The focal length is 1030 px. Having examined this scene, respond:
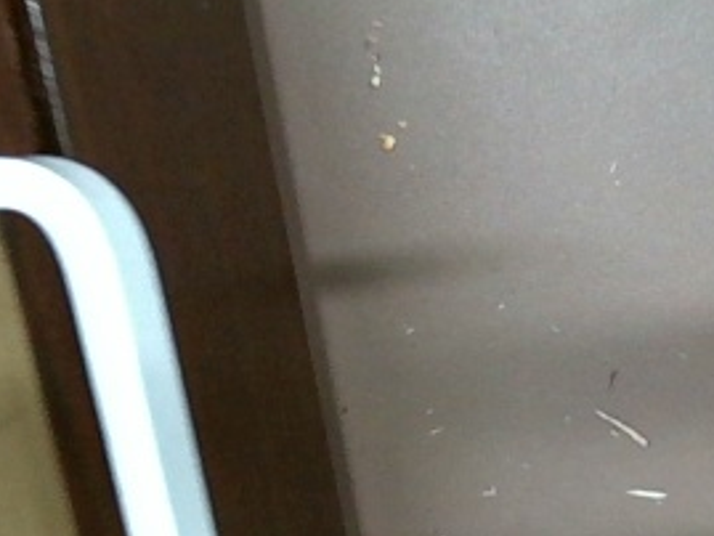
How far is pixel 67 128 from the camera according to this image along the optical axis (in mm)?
198

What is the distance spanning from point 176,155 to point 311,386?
93mm

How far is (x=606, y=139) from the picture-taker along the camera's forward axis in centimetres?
27.6

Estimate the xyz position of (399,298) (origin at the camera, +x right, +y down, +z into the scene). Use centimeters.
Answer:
(1.3, 0.9, 30.0)

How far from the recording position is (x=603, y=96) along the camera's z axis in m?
0.275

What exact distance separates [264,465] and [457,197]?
92 mm

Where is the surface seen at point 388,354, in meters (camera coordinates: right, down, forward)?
(0.010, 0.026, 0.303)

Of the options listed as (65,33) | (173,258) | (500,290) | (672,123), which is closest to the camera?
(65,33)

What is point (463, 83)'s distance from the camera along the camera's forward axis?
0.286m

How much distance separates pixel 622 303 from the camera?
0.281 m

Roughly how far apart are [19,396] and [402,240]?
145 mm

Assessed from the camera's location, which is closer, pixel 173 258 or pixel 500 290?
pixel 173 258

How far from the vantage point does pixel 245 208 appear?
0.279 metres

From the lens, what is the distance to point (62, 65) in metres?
0.200

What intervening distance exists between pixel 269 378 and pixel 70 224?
0.131 meters

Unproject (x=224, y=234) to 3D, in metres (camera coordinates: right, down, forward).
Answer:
(-0.033, -0.008, 0.262)

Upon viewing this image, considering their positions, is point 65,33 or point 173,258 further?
point 173,258

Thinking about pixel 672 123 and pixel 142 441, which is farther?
pixel 672 123

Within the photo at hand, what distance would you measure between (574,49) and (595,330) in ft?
0.249

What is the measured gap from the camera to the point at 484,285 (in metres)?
0.292

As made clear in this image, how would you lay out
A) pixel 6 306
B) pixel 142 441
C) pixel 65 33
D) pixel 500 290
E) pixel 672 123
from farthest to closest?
pixel 500 290, pixel 672 123, pixel 65 33, pixel 6 306, pixel 142 441

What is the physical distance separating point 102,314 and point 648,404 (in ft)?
0.594

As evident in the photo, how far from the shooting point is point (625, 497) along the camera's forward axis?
28.8 cm
